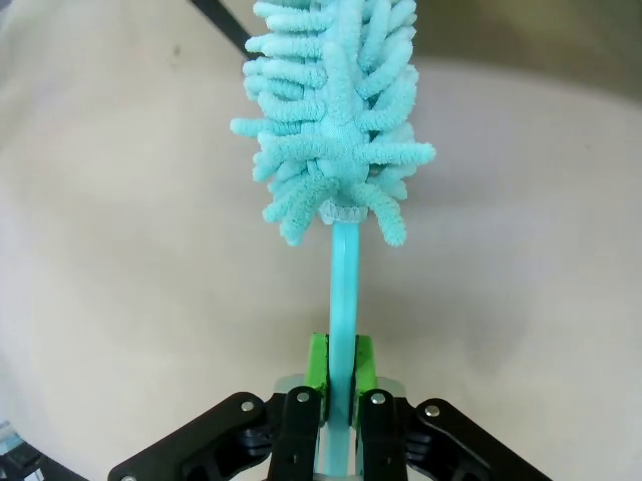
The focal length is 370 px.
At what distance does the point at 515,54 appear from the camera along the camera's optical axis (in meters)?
0.168

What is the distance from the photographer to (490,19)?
0.553ft

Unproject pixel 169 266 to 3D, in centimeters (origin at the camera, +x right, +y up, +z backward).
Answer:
(-10.6, -1.1, -25.3)

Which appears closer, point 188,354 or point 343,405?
point 343,405

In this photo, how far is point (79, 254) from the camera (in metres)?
0.284

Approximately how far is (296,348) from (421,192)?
12.3 cm

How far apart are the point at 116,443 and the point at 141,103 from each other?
32.9 centimetres

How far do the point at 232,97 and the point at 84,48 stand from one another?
19.2 cm

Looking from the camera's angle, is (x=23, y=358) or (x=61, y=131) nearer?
(x=61, y=131)

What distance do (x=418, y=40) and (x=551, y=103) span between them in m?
0.085

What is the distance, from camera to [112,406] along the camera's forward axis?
298mm

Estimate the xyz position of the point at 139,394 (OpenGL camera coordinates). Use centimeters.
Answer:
(-15.4, -12.7, -28.2)

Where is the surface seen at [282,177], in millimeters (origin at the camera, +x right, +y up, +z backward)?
(-10, 23, -112)

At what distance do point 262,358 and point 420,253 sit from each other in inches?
4.92

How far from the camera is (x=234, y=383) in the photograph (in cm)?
24.9

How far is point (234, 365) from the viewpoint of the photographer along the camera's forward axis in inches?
9.70

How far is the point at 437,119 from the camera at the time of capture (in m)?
0.188

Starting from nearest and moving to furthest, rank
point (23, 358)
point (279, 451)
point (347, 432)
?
point (279, 451), point (347, 432), point (23, 358)

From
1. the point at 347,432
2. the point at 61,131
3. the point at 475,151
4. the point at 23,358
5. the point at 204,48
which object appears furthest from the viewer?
the point at 23,358

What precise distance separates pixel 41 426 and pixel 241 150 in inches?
18.59

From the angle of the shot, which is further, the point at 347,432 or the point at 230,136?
the point at 230,136

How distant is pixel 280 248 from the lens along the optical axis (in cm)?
22.5

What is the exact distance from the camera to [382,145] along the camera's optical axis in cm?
10.1
